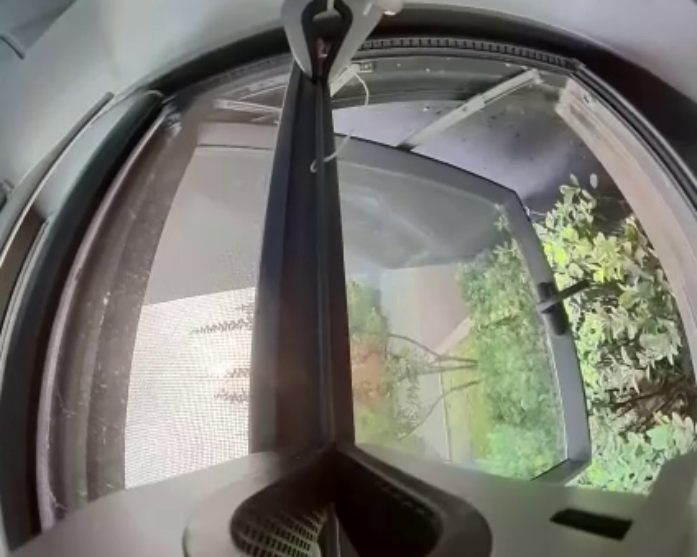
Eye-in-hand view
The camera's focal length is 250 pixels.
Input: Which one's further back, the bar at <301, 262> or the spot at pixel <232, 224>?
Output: the spot at pixel <232, 224>
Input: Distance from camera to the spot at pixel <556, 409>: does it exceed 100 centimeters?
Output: no
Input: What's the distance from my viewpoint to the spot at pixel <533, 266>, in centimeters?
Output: approx. 51.9 centimeters
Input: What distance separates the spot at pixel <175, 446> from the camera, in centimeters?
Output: approx. 19.9 centimeters
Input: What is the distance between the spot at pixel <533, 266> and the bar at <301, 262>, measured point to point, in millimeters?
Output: approx. 600 millimeters
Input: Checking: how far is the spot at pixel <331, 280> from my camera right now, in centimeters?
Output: approx. 12.9 centimeters
